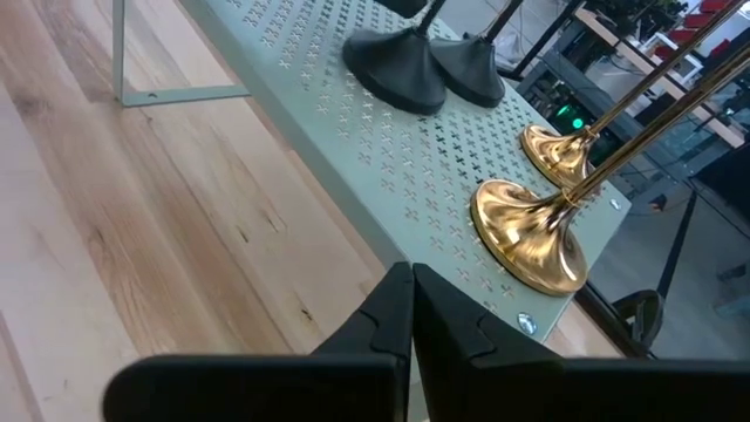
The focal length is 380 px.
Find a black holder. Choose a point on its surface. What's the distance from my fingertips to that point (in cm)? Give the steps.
Where the fingertips would meet: pixel (413, 278), depth ≈ 10.9 cm
Black holder: pixel (389, 60), depth ≈ 19.7 cm
Ahead = object depth - fingertip depth = 19.7 - 10.9 = 8.8 cm
Right of the fingertips ≈ -0.4 cm
Down from the fingertips ≈ -9.8 cm
Total distance = sqrt(ahead^2 + right^2 + down^2) = sqrt(8.8^2 + (-0.4)^2 + (-9.8)^2) = 13.2 cm
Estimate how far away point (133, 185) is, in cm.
27.5
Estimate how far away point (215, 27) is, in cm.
17.6
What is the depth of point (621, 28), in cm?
292.8
